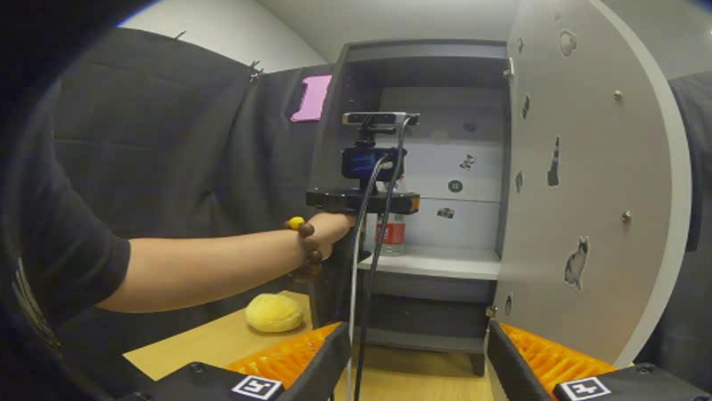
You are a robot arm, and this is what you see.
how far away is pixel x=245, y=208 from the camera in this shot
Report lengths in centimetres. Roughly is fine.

roughly 103 centimetres

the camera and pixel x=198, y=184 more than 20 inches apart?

yes

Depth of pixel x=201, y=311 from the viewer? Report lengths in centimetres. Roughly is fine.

roughly 94 centimetres

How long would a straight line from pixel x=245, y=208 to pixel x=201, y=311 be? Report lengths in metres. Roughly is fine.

roughly 0.50 metres

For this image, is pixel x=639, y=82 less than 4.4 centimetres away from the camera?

no

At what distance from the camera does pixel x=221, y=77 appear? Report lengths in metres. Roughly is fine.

roughly 1.21 metres

